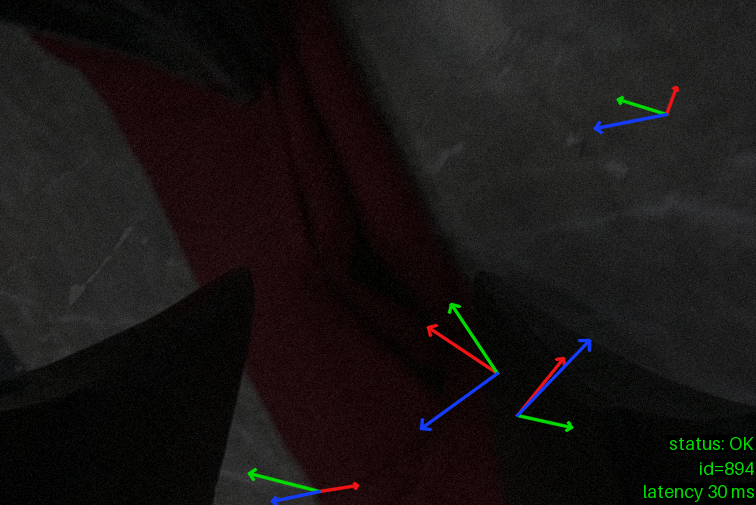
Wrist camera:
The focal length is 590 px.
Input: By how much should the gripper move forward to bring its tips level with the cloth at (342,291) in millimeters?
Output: Approximately 7 mm.
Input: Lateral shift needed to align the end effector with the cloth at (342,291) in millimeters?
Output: 6 mm to the left.
